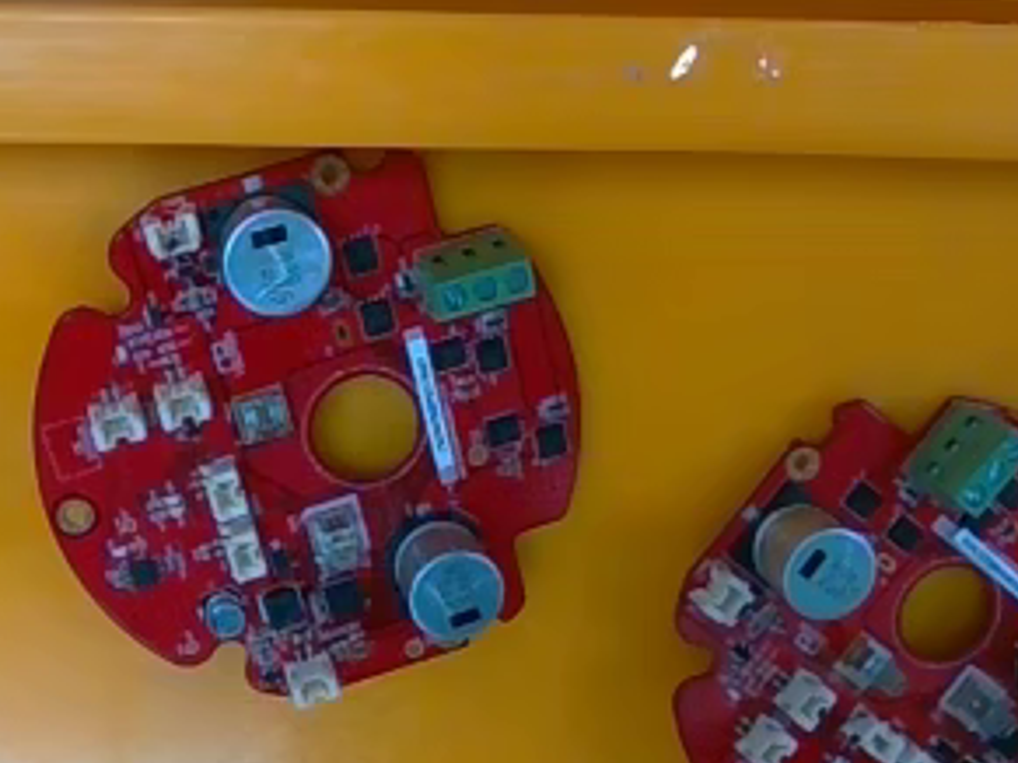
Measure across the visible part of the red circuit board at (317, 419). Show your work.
Real size ≈ 8.9 cm
Opposite edges: (54, 520), (560, 327)
Size in the image = √((560 − 54)² + (520 − 327)²) = 542 px
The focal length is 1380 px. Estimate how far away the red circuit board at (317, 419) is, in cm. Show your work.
Depth = focal length × real size ÷ size in the image = 1380 × 8.9 ÷ 542 = 22.7 cm
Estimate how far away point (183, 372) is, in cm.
22.0
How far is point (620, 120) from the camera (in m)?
0.157
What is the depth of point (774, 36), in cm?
15.3
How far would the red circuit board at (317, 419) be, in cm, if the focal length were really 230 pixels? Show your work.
Depth = focal length × real size ÷ size in the image = 230 × 8.9 ÷ 542 = 3.8 cm
